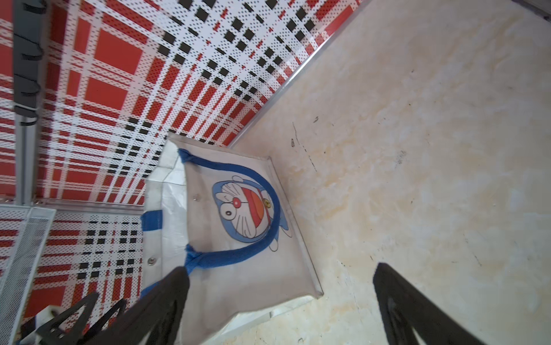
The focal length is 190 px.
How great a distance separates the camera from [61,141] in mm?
528

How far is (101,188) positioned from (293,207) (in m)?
0.745

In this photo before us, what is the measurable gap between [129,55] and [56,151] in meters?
0.374

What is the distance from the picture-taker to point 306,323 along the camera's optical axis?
0.352 m

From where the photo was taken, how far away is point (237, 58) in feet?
1.641

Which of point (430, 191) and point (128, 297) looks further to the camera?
point (128, 297)

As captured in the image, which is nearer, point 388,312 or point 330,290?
point 388,312

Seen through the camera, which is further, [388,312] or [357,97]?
[357,97]

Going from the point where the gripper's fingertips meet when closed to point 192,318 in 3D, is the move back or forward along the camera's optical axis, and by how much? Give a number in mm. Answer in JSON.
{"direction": "forward", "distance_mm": 109}

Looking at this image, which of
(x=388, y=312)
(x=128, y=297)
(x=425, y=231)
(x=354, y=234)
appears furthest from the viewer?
(x=128, y=297)

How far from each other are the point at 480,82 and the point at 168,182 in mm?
557

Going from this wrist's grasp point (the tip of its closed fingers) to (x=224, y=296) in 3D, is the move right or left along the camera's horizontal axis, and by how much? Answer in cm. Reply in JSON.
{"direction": "left", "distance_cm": 6.5}

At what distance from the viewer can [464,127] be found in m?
0.258

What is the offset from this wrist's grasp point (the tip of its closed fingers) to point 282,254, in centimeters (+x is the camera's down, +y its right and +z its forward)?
(8.3, 1.1, 23.6)

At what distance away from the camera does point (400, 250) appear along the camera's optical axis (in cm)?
27.7

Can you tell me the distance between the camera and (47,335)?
13.23 inches

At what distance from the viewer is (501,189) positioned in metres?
0.225

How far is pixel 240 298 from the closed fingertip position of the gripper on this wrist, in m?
0.192

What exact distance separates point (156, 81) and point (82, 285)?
714 millimetres

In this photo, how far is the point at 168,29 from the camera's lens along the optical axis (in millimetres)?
408

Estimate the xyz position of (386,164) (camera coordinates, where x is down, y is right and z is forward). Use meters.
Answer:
(-0.010, 0.180, 0.314)

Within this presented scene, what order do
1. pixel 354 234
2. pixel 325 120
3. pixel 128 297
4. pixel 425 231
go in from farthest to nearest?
1. pixel 128 297
2. pixel 325 120
3. pixel 354 234
4. pixel 425 231

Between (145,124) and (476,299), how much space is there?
2.469ft

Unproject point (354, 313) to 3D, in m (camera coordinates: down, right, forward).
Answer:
(0.208, 0.124, 0.301)

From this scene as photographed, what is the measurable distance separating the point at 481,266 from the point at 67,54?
75.5 cm

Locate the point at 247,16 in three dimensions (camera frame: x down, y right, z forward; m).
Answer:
(-0.321, -0.063, 0.432)

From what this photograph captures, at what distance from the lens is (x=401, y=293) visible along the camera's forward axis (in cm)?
8.0
